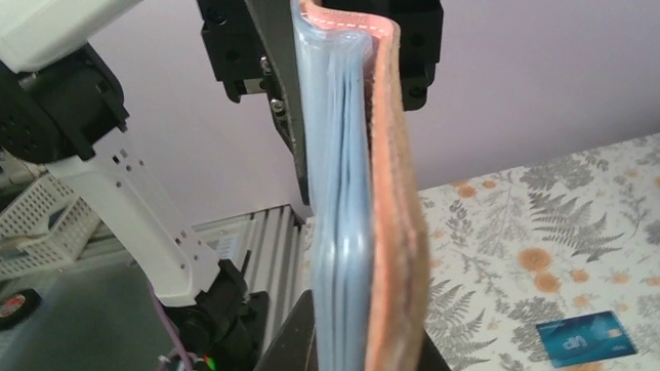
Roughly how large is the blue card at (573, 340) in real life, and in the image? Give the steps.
True size ≈ 8.5 cm
Endpoints: (544, 346), (624, 332)
Size in pixels = √((624 − 544)² + (346 − 332)²) = 81 px
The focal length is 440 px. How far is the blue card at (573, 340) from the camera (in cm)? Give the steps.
Depth = focal length × true size / size in pixels = 440 × 8.5 / 81 = 46.2 cm
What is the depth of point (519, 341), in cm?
48.8
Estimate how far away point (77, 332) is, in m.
0.70
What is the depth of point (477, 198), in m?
0.70
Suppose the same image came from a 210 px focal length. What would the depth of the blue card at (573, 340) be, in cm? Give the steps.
Depth = focal length × true size / size in pixels = 210 × 8.5 / 81 = 22.0 cm
